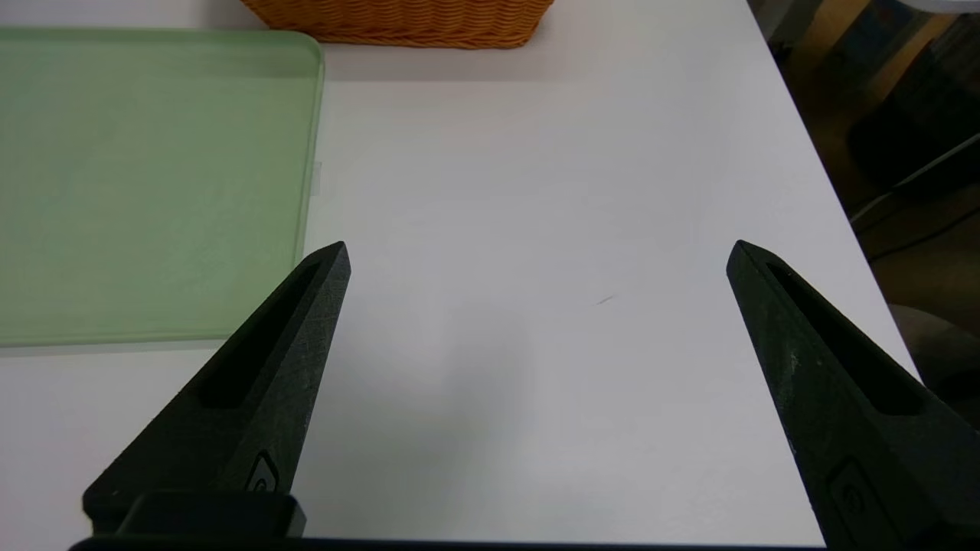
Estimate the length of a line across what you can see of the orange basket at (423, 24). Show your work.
Real size ≈ 21.8 cm
Opposite edges: (269, 24), (537, 24)
Size in the image = 537 − 269 = 268 px
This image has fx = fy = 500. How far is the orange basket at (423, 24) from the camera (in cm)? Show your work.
Depth = focal length × real size / size in the image = 500 × 21.8 / 268 = 40.7 cm
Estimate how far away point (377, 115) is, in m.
0.386
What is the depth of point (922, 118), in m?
1.269
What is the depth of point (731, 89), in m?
0.429
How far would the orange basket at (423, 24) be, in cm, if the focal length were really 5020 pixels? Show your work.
Depth = focal length × real size / size in the image = 5020 × 21.8 / 268 = 408.3 cm
